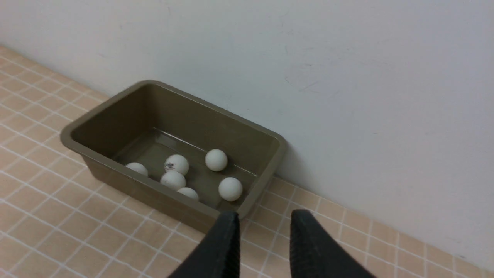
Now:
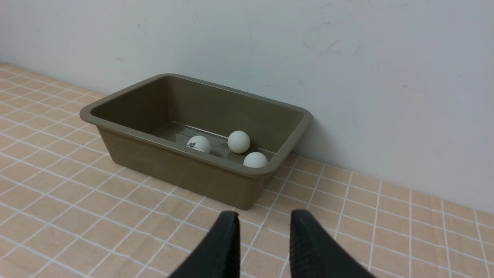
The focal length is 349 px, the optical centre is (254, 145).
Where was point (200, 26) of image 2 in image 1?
[187, 42]
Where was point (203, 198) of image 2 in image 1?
[179, 224]
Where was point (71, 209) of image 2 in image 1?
[53, 232]
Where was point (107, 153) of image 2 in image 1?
[86, 166]
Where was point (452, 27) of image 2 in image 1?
[427, 93]
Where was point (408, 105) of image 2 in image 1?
[377, 150]
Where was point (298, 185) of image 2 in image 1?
[268, 210]
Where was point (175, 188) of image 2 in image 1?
[152, 211]
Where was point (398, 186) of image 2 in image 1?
[359, 214]
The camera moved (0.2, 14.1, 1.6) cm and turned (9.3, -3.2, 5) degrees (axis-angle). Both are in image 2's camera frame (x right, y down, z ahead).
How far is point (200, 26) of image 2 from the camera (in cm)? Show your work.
In image 1: (187, 42)
Lens distortion: small
Corrected for the turn = (187, 42) rotated by (-9.3, 3.2, -5) degrees = (203, 107)
Disparity in y = 107 - 26 = 81 px
Pixels from centre = 107 - 145 = -38 px
Depth = (focal length × move down - pixels from centre × move ahead) / disparity = (349 × 14.1 - (-38) × 1.6) / 81 = (4920.9 - (-60.8)) / 81 = 4981.7 / 81 = 61.5 cm
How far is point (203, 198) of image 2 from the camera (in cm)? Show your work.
In image 1: (179, 224)
Lens distortion: small
Corrected for the turn = (179, 224) rotated by (-9.3, 3.2, -5) degrees = (206, 291)
Disparity in y = 291 - 198 = 93 px
Pixels from centre = 291 - 145 = 146 px
Depth = (focal length × move down - pixels from centre × move ahead) / disparity = (349 × 14.1 - 146 × 1.6) / 93 = (4920.9 - 233.6) / 93 = 4687.3 / 93 = 50.4 cm
